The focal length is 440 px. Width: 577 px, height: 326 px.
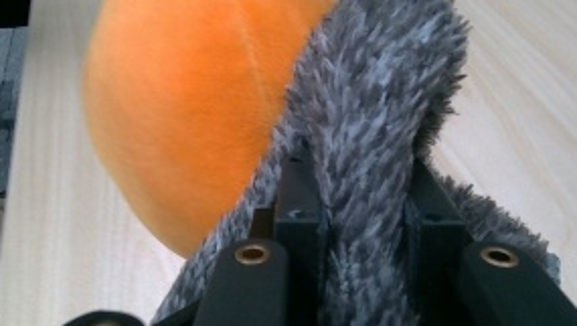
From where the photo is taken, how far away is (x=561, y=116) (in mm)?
228

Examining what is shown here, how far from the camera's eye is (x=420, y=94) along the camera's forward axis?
8.1cm

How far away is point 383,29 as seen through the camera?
0.271 ft

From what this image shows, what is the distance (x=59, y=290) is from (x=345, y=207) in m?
0.18

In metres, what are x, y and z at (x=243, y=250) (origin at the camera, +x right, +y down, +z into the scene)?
(-0.007, 0.013, 0.069)

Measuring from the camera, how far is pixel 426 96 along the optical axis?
8.1 cm

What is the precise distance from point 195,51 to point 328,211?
0.239 ft

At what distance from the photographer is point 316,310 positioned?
73 millimetres

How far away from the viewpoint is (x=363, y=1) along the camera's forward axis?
0.09 meters

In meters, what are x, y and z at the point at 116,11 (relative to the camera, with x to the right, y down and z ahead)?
(-0.052, -0.046, 0.134)

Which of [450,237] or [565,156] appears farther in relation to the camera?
[565,156]

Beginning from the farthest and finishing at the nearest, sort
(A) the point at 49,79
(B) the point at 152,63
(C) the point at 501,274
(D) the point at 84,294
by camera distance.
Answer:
1. (A) the point at 49,79
2. (D) the point at 84,294
3. (B) the point at 152,63
4. (C) the point at 501,274

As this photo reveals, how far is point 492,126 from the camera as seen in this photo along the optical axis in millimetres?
230

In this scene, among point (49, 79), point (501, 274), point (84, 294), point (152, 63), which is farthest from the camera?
point (49, 79)

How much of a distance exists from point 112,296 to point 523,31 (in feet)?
0.92

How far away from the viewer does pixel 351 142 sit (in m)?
0.08

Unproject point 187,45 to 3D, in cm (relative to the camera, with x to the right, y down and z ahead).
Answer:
(-2.9, -3.4, 12.8)

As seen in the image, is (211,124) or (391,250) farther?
(211,124)

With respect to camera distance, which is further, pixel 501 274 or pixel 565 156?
pixel 565 156

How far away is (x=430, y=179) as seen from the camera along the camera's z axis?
0.08m

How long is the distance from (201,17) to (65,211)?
0.499 ft

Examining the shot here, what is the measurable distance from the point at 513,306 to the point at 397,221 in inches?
0.94

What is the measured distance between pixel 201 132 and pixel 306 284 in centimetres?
7.4
